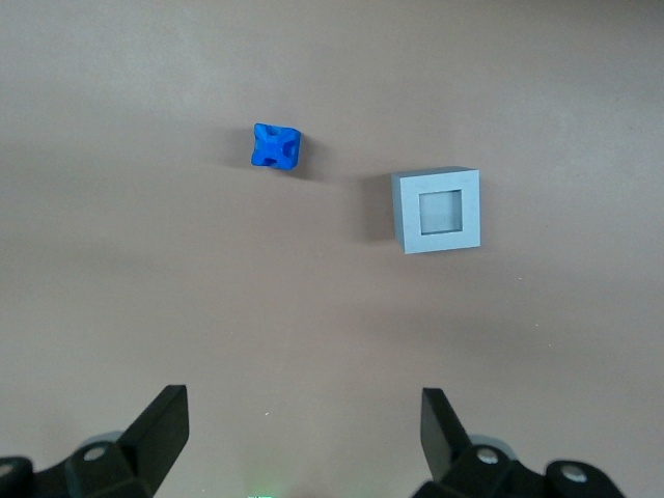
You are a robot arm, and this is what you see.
farther from camera: the point at (460, 70) than the point at (145, 372)? Answer yes or no. Answer: No.
How far is the point at (64, 272) from me, looking through this camera (cm)? No need to be exact. Answer: 55 cm.
Looking at this photo, what's the depth of the point at (392, 362) (cm)? No need to be exact. Answer: 60 cm.
